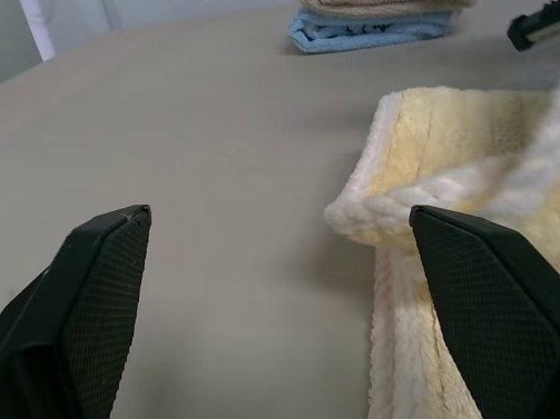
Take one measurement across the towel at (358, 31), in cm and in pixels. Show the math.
Real size ≈ 14.0 cm
Endpoints: (288, 30), (445, 34)
Apparent size = sqrt((445 - 288)^2 + (34 - 30)^2) = 157 px
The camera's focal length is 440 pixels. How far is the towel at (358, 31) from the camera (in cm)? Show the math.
Depth = focal length * real size / apparent size = 440 * 14.0 / 157 = 39.2 cm
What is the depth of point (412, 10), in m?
0.37
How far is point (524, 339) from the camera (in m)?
0.06
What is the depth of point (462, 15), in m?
0.43
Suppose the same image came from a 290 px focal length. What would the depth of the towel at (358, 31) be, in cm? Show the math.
Depth = focal length * real size / apparent size = 290 * 14.0 / 157 = 25.9 cm
